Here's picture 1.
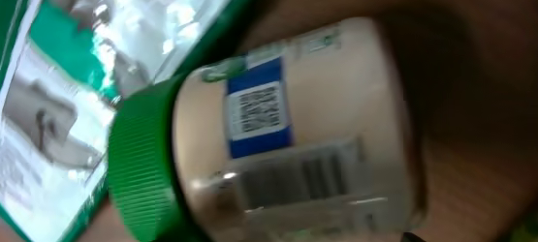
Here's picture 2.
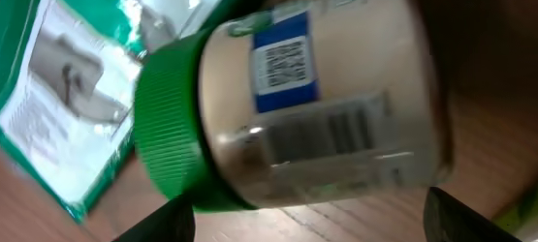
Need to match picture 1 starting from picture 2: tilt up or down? up
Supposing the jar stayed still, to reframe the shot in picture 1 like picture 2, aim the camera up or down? down
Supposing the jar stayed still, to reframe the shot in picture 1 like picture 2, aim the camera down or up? down
